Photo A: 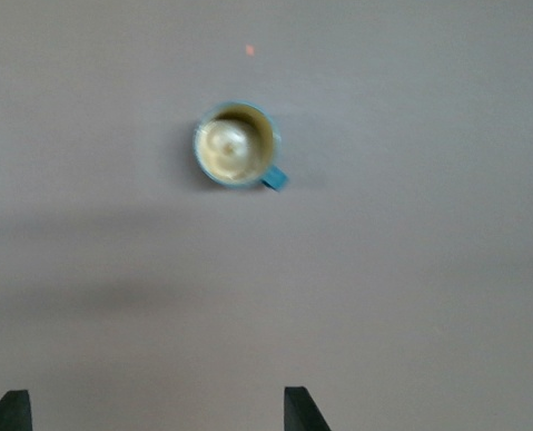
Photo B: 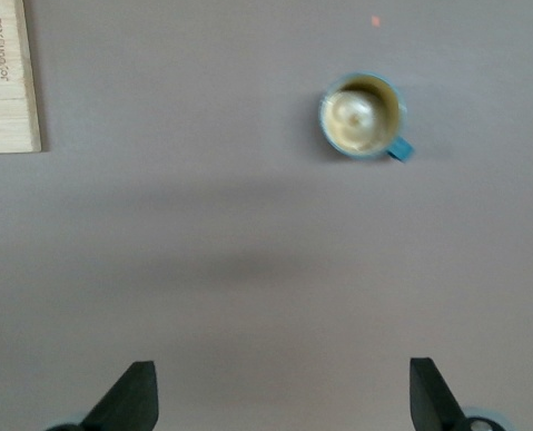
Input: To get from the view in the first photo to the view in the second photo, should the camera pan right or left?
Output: left
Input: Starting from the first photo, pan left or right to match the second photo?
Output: left
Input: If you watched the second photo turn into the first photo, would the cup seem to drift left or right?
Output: left
